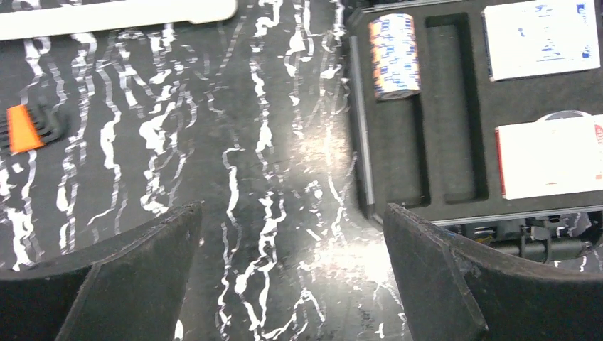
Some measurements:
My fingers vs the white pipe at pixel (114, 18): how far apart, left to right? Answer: 19.5 cm to the left
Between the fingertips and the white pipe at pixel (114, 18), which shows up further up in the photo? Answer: the white pipe at pixel (114, 18)
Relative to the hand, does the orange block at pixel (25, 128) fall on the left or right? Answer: left
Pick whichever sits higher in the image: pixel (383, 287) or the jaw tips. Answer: the jaw tips
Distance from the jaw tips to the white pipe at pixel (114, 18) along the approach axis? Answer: 26.0 cm
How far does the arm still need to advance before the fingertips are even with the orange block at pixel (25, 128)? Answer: 17.4 cm
